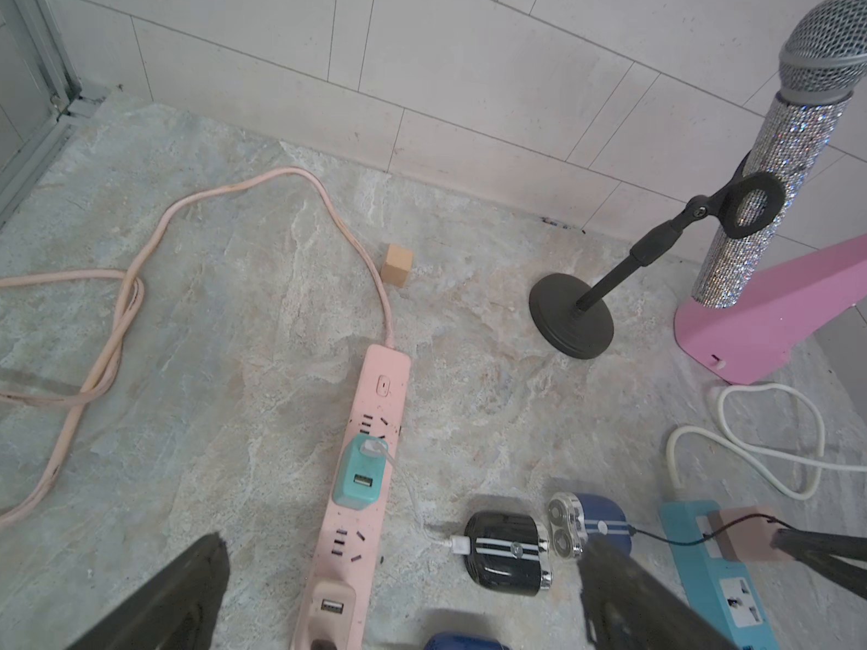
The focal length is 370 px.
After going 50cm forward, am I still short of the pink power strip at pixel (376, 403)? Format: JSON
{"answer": false}
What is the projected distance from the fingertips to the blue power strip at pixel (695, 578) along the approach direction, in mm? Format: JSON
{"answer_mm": 145}
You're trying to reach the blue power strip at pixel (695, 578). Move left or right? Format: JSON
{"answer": "right"}
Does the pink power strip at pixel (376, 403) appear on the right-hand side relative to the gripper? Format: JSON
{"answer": false}
